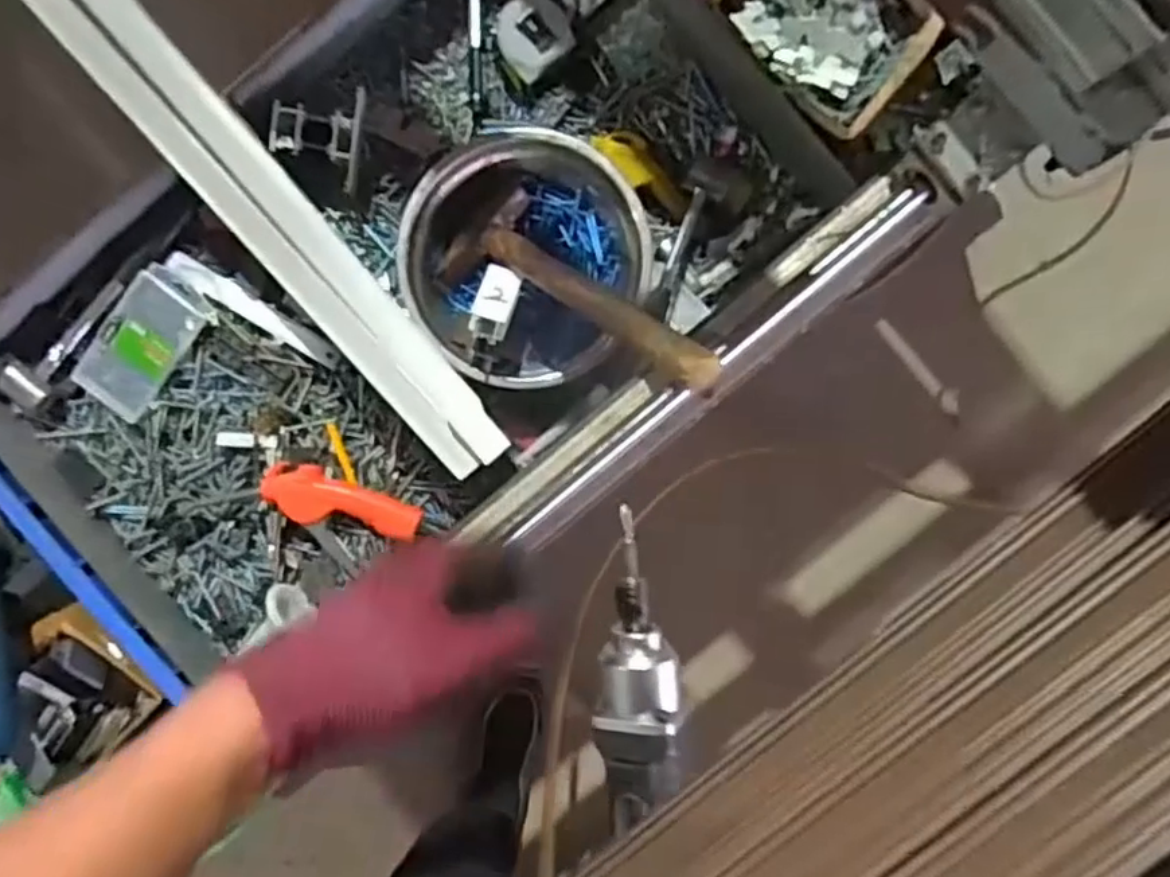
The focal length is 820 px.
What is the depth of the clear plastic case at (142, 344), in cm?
73.0
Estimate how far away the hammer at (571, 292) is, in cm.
59.8
